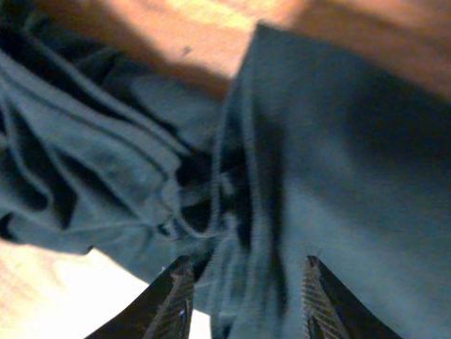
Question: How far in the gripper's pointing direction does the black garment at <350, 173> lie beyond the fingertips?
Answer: 6.3 centimetres

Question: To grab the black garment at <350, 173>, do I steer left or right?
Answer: right

